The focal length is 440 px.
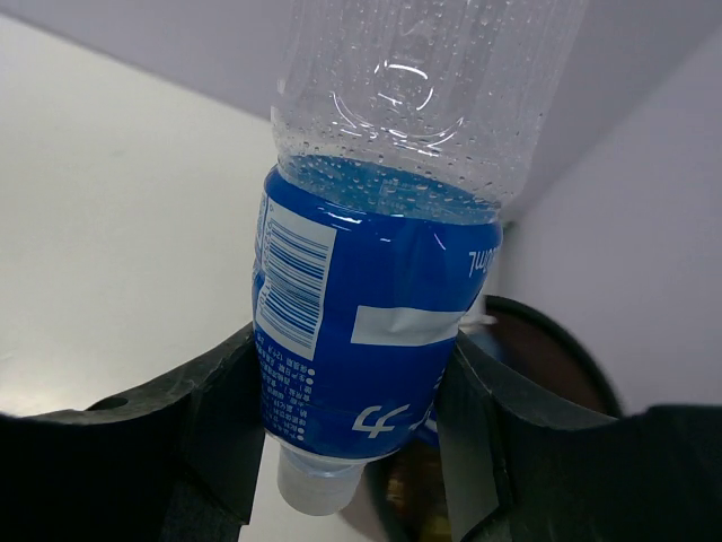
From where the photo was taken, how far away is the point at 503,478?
0.212ft

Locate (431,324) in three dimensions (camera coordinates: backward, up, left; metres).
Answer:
(-0.100, -0.013, -0.014)

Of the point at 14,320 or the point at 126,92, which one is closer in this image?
the point at 14,320

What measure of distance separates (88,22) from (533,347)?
689 millimetres

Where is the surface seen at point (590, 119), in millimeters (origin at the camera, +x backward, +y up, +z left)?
(-523, 177, -261)

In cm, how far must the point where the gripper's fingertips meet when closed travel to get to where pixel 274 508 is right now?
37.9

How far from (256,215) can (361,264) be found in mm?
521

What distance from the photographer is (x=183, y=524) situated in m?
0.08

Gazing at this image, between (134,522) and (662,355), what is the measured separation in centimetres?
38.7

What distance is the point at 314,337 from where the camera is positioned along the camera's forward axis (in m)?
0.10

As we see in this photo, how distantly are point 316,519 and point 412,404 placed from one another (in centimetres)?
40.6

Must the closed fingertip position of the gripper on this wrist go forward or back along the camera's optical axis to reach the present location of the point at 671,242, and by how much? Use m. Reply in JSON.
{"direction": "forward", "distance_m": 0.228}

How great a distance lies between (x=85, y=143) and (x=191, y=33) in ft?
0.65

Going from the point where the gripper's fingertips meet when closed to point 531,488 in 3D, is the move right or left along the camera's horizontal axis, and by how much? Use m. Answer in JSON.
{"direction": "right", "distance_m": 0.027}

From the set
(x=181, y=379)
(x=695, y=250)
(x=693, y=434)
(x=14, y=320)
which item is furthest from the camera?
(x=14, y=320)

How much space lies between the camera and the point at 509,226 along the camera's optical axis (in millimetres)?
718

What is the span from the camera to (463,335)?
12.0 centimetres

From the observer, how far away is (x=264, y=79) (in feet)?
1.96

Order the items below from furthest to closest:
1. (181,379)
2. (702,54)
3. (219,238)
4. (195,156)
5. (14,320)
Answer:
1. (195,156)
2. (219,238)
3. (14,320)
4. (702,54)
5. (181,379)

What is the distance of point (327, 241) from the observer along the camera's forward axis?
88 mm

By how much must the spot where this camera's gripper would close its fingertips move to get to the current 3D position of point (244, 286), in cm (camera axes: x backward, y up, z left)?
(-38.6, -0.3, 14.7)

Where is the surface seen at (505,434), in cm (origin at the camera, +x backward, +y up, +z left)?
(-6.3, -2.4, -1.9)

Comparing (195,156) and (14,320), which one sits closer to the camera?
(14,320)

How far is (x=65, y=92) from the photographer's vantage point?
0.58 m

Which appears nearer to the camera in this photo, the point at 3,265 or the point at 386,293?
the point at 386,293

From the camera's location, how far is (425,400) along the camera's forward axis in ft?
0.38

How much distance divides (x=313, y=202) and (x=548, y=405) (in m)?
0.06
